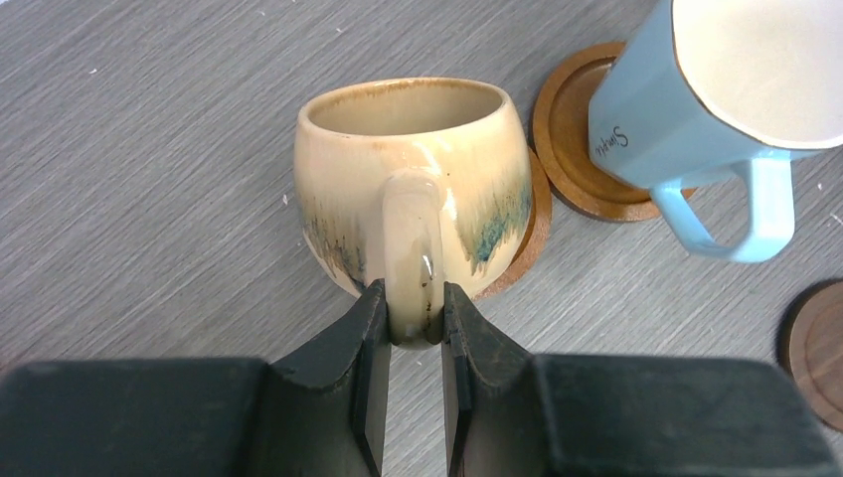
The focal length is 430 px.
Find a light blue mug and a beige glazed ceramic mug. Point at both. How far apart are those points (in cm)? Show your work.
Light blue mug: at (715, 104), depth ~ 14.2 cm
Beige glazed ceramic mug: at (414, 188), depth ~ 12.2 cm
Offset across the image ~ 10.5 cm
Depth offset = 14.2 - 12.2 = 2.0 cm
Straight-line distance = sqrt(offset across the image**2 + depth offset**2) = sqrt(10.5**2 + 2.0**2) = 10.7 cm
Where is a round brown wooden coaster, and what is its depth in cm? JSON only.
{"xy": [609, 201], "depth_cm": 25.0}
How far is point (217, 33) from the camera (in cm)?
26.8
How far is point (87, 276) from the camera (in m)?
0.25
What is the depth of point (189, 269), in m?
0.25
